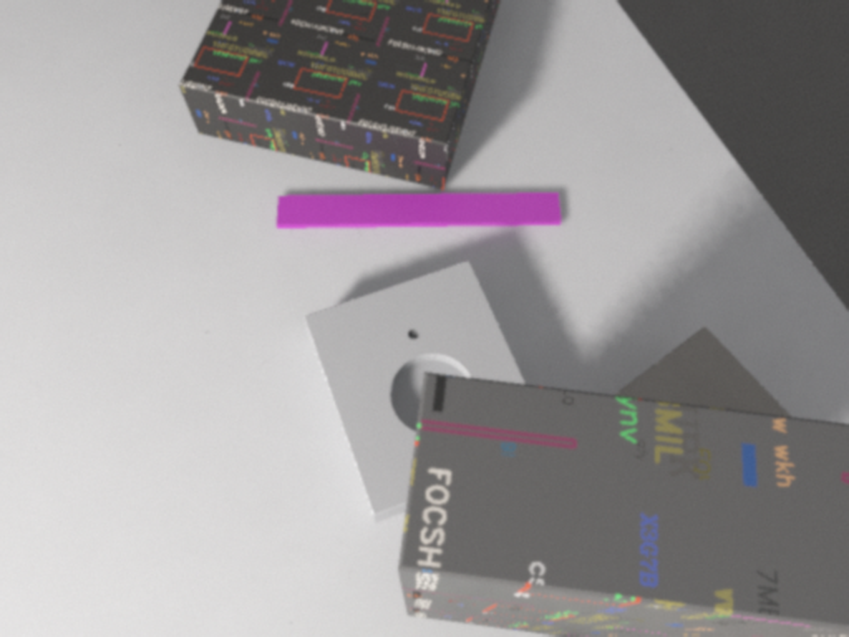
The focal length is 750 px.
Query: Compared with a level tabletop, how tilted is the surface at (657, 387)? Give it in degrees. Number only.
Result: 0
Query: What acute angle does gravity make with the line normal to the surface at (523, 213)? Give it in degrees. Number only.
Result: 2
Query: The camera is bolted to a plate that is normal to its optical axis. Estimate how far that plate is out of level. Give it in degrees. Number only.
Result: 24
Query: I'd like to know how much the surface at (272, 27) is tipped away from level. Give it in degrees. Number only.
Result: 0
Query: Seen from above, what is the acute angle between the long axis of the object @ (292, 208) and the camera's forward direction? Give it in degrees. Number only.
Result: 87
